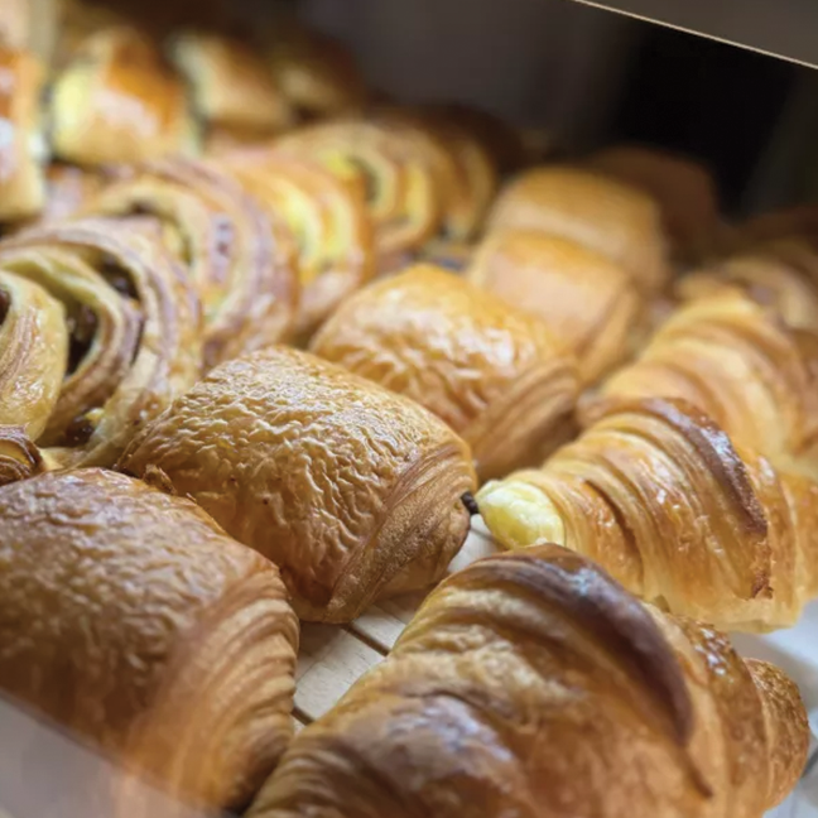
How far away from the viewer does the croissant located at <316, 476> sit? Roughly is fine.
Around 42 cm.
